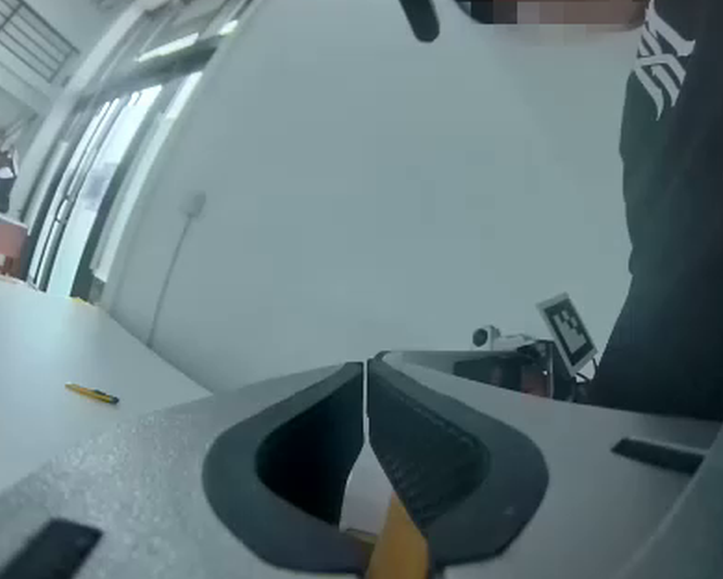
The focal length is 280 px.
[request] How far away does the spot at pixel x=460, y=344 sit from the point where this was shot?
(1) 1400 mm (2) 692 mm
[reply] (2) 692 mm
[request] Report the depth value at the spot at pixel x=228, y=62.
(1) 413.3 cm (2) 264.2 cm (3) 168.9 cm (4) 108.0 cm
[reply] (4) 108.0 cm
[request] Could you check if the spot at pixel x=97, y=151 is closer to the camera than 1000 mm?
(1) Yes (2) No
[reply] (2) No
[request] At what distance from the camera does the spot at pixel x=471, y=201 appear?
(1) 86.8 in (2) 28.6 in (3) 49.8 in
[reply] (2) 28.6 in
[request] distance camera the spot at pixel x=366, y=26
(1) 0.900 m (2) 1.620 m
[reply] (1) 0.900 m
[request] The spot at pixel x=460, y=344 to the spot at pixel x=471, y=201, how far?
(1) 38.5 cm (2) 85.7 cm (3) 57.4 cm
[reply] (1) 38.5 cm
